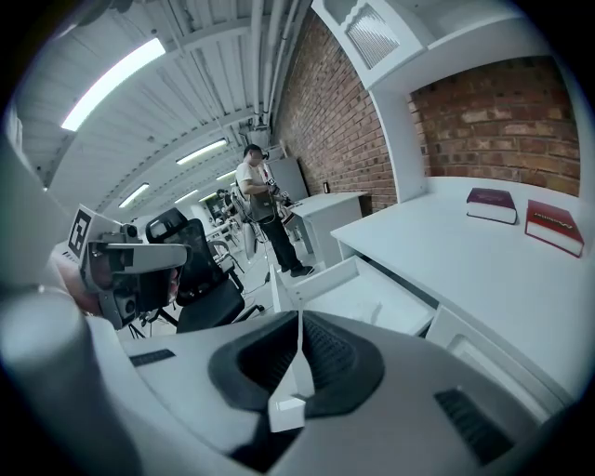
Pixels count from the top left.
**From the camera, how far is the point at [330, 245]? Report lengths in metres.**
Approximately 1.2 m.

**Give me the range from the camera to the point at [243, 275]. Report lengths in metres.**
Roughly 2.2 m.

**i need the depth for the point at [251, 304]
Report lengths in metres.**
It's about 1.5 m away.

